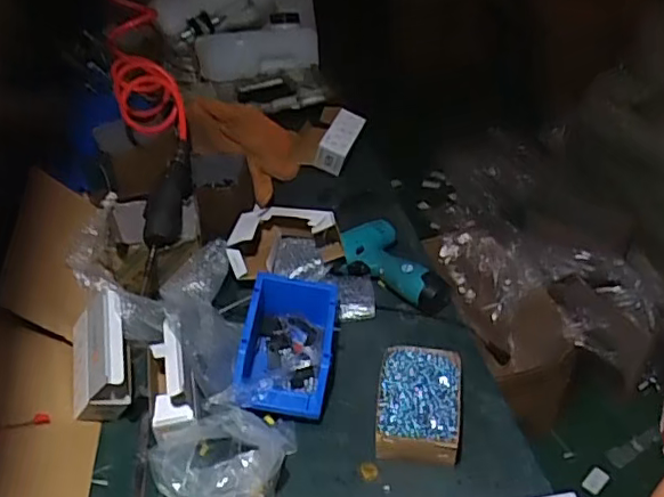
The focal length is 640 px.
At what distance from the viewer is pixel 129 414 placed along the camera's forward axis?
81.5cm

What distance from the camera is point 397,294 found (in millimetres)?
956

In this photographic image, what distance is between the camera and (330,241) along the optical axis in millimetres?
973

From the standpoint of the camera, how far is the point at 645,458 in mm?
1500

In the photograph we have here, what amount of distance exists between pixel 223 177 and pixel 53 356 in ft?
1.33

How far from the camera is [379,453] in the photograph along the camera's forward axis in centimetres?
75.6

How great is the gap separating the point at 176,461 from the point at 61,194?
48.9 cm

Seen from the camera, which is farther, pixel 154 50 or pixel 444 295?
pixel 154 50

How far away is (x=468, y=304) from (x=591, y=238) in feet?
1.74

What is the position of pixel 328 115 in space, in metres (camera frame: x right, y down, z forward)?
(-0.008, -0.255, 1.238)

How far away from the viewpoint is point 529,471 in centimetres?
74.5

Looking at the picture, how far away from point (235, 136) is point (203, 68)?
0.22 meters

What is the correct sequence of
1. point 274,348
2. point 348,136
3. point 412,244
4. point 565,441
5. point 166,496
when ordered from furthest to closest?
point 565,441 → point 348,136 → point 412,244 → point 274,348 → point 166,496

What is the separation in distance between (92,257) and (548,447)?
3.714 ft

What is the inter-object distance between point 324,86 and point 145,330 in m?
0.66

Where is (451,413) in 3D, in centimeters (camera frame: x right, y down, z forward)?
(14.0, 19.4, 75.6)

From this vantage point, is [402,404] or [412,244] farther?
[412,244]

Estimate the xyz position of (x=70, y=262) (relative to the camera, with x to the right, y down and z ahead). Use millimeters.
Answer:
(-369, 20, 908)

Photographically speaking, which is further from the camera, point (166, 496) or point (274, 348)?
point (274, 348)

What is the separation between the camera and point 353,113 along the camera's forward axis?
1.24m

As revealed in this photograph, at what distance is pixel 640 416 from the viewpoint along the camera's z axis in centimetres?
155.9

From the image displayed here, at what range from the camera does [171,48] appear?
127.4 centimetres

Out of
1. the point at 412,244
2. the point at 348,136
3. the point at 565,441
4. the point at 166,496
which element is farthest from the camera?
the point at 565,441
